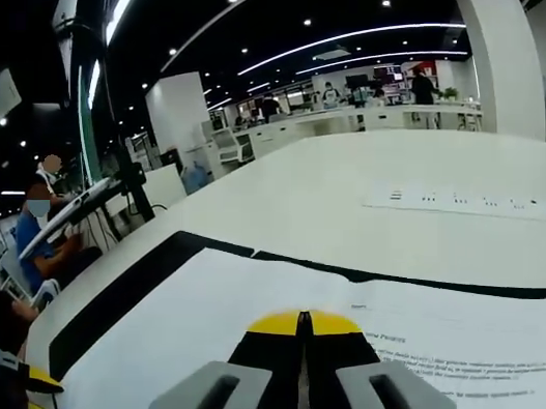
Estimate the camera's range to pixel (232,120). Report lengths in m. 5.311 metres
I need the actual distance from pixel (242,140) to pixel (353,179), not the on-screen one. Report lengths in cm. 296.5 centimetres
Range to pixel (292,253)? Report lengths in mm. 203 millimetres
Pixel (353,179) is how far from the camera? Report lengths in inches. 13.2 inches
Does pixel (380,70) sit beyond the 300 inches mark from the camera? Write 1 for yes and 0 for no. 0
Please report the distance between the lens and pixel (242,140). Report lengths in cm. 310.0 centimetres
